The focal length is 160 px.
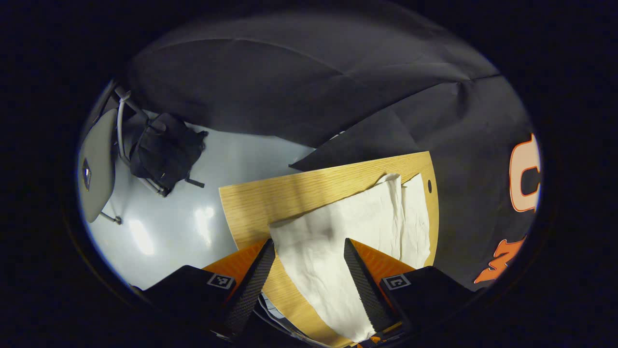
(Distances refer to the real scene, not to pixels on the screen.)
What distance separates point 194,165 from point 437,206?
1.16 m

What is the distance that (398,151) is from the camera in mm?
638

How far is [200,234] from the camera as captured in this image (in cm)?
61.5

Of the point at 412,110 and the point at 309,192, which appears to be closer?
the point at 309,192

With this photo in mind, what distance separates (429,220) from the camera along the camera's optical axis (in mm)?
385

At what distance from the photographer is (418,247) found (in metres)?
0.32

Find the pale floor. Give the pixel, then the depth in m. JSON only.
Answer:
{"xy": [193, 193], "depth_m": 0.635}

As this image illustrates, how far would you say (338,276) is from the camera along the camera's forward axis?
0.17 metres

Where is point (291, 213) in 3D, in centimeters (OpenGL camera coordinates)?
(-1.7, -4.5, -15.9)

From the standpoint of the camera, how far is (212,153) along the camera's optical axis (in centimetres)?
72.0

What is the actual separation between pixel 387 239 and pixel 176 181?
893 millimetres

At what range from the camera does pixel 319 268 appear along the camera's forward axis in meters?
0.16

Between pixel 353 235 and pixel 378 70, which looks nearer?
pixel 353 235

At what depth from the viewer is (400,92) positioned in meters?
0.39

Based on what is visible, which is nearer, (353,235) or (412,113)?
(353,235)

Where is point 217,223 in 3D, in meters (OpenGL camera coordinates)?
(-0.479, -0.280, -0.683)

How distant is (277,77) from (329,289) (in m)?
0.56

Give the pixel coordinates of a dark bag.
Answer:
(166,150)

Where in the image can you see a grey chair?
[96,164]

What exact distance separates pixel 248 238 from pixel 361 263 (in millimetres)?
103
